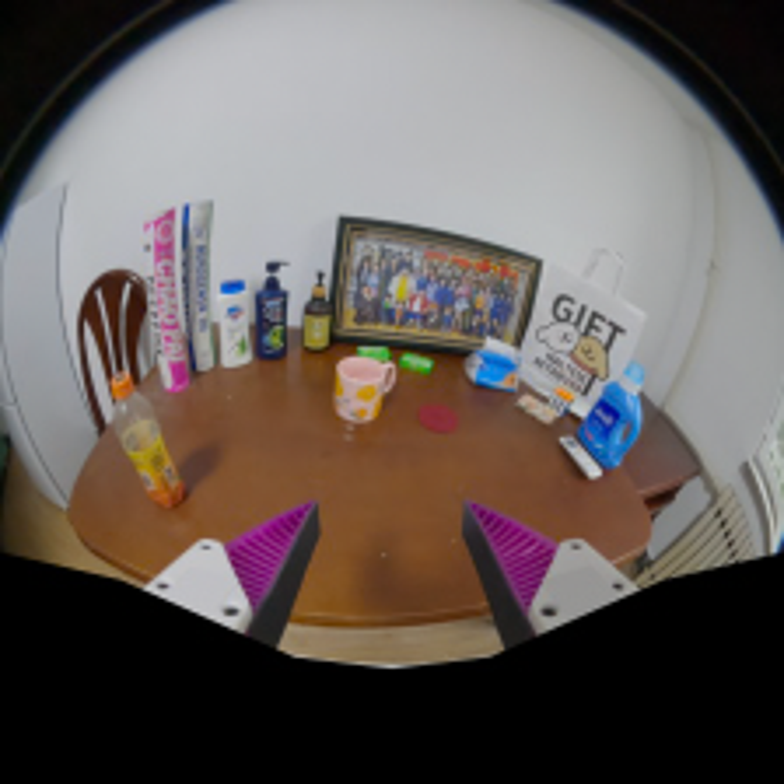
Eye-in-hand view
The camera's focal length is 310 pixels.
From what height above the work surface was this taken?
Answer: About 39 cm
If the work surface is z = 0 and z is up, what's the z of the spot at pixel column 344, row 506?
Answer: About 0 cm
